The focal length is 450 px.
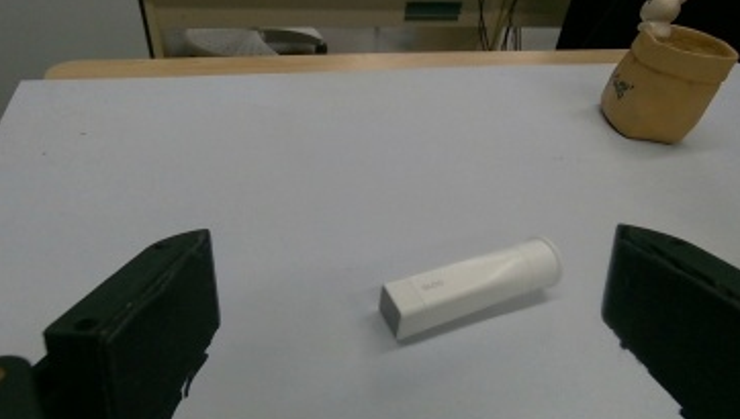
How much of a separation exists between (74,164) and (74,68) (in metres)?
0.216

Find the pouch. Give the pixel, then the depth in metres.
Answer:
[669,84], 0.345 metres

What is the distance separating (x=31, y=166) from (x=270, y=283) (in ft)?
0.568

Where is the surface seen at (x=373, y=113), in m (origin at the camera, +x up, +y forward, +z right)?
(0.078, 0.364, 0.002)

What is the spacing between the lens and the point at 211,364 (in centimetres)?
17.6

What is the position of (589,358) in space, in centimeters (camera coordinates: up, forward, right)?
(-6.7, 19.9, 9.9)

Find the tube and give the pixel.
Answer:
(469,287)

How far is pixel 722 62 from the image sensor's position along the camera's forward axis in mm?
329

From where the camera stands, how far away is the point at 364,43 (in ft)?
7.064

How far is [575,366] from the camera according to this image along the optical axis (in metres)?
0.194

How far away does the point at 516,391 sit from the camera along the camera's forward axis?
18.2 centimetres

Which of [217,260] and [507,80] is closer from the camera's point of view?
[217,260]

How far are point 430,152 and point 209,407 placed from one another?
0.226 metres

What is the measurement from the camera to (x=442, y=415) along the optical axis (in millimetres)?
170

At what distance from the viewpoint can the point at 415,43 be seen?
2.063 m

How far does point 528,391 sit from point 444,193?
0.448ft

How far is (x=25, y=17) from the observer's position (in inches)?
42.96

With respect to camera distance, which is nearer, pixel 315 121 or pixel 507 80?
pixel 315 121

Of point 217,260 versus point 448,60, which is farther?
point 448,60
